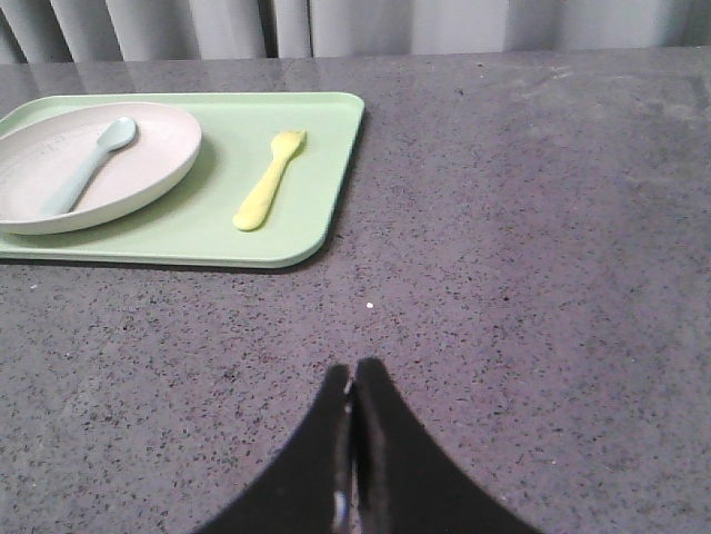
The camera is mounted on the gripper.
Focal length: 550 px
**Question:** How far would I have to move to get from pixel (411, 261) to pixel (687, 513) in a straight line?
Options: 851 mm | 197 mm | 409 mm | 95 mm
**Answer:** 197 mm

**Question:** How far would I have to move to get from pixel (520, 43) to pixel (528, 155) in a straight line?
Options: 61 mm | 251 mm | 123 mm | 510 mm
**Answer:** 251 mm

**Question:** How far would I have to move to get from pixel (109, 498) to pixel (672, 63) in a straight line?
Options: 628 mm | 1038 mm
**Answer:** 628 mm

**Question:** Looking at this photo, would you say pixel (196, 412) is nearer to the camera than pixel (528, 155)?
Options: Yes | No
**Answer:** Yes

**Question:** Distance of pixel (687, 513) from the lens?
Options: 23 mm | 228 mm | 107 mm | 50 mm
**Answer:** 228 mm

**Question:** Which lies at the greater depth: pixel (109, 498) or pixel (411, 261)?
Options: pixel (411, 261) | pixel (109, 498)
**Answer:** pixel (411, 261)

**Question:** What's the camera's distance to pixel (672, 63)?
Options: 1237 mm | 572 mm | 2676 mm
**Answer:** 572 mm

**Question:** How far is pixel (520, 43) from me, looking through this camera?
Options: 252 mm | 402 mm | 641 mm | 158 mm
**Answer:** 641 mm

